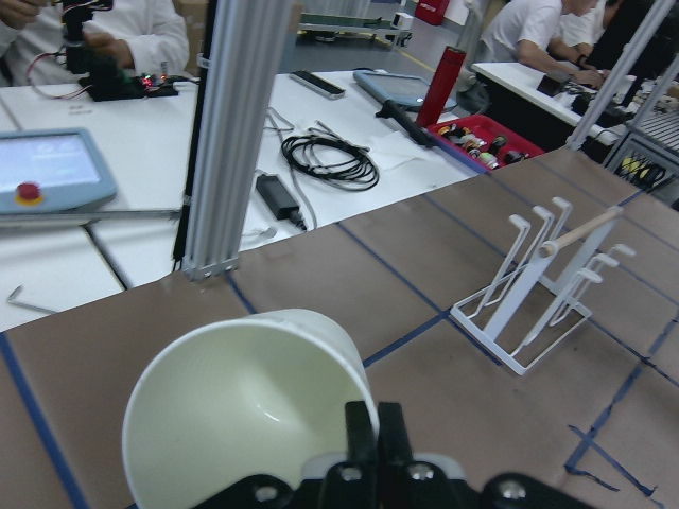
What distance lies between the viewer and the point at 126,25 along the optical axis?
121.5 cm

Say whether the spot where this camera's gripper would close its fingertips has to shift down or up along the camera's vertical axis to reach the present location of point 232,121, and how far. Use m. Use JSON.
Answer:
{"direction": "up", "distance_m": 0.196}

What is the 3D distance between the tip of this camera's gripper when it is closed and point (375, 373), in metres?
0.436

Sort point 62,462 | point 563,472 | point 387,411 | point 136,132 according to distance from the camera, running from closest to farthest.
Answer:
point 387,411
point 62,462
point 563,472
point 136,132

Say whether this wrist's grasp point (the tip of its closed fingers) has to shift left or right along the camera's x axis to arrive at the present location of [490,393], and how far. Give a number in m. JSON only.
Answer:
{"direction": "right", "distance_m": 0.174}

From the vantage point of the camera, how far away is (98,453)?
1.387ft

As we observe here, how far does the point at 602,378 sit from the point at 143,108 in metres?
1.134

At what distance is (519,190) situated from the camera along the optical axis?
1.125 m

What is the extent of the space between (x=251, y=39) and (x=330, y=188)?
0.674 m

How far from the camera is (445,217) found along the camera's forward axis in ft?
3.038

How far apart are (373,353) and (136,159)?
68.0cm

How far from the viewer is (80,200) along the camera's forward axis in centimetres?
81.1

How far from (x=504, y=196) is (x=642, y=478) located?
635 millimetres

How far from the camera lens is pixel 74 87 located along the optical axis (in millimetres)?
1191

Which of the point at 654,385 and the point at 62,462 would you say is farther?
the point at 654,385

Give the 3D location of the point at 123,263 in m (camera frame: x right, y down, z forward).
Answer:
(-0.331, 0.010, 0.745)

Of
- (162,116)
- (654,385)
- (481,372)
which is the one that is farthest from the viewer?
(162,116)

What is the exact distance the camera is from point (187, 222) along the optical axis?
56.5 cm

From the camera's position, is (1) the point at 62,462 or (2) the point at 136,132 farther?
(2) the point at 136,132

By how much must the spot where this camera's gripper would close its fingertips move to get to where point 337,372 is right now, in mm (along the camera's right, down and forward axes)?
(-14, -10, 40)

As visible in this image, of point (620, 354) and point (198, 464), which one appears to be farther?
point (620, 354)

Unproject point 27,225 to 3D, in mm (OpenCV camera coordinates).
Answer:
(-472, -47, 736)

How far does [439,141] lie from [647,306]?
0.796 m

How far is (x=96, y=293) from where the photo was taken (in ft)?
2.260

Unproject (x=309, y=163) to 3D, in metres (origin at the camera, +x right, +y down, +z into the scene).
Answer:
(-0.080, -0.225, 1.191)

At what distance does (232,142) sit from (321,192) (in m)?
0.586

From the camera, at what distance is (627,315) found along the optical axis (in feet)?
2.802
